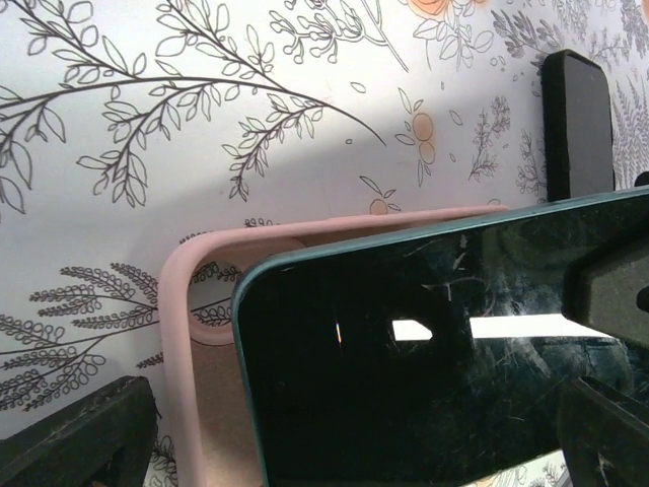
From where this photo was taken, how far away is the spot at pixel (485,164) (mm)? Just the number. 198
From where this photo was taken, how far away is the spot at pixel (400,283) (mm)? Just the number. 101
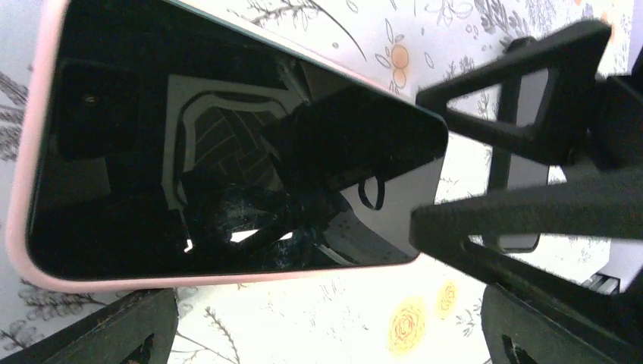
From where this photo was taken, how far away is the spot at pixel (582,260) (mm)? Just the number. 400
From where this photo was taken, how far away is the spot at pixel (476,128) (mm)? Just the number. 161
